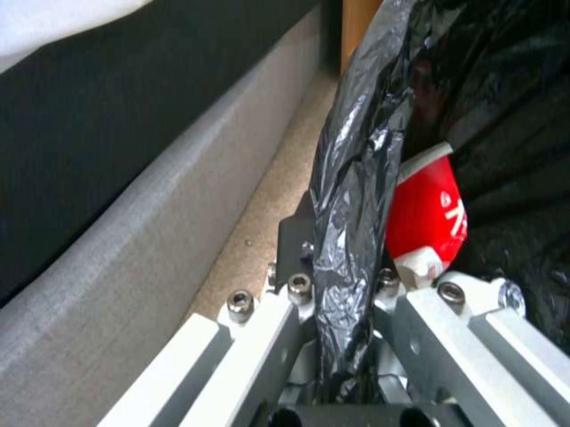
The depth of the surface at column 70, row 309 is 10.7 inches.
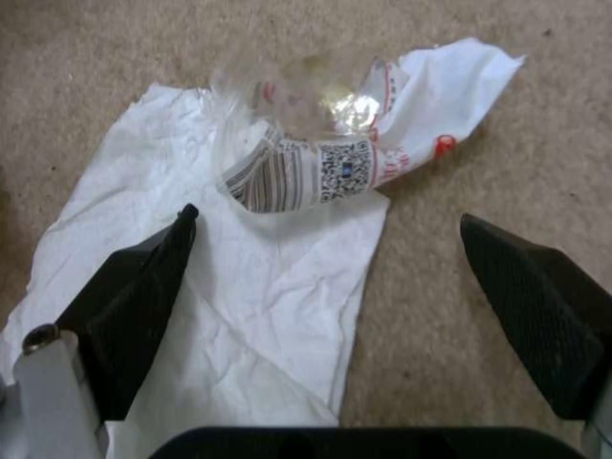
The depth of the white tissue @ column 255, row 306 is 4.9 inches.
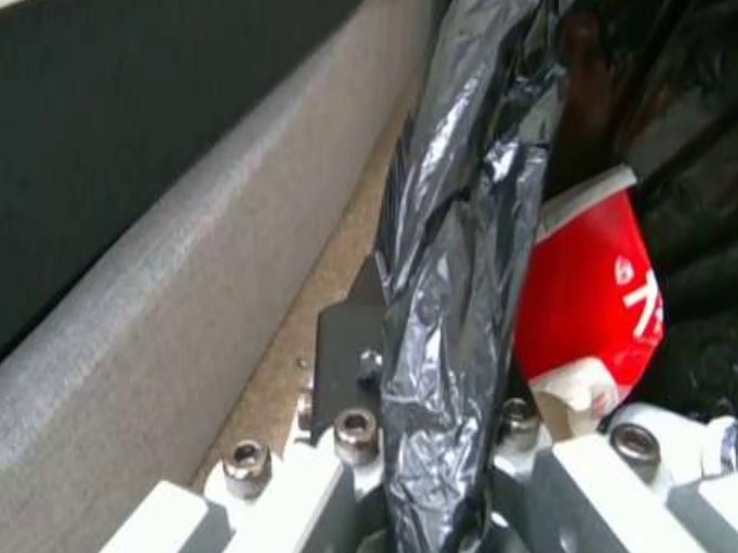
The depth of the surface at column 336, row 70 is 19.5 inches.
